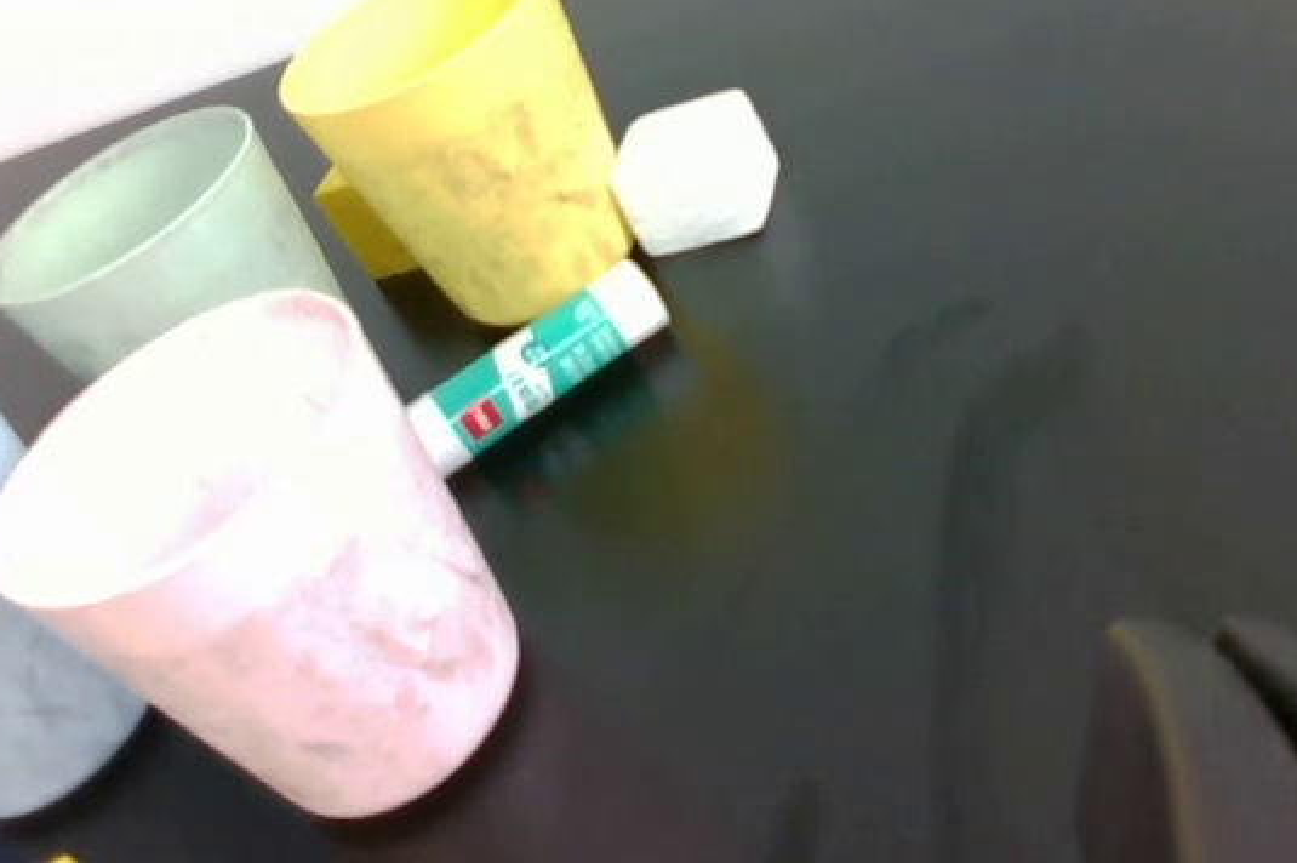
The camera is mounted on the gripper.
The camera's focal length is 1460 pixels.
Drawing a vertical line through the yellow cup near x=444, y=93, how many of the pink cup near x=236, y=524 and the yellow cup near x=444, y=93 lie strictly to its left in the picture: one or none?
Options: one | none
one
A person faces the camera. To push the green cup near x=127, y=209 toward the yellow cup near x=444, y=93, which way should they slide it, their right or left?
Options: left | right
left
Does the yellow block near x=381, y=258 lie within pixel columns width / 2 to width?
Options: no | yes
no
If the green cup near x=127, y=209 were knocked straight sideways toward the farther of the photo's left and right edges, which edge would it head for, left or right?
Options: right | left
right
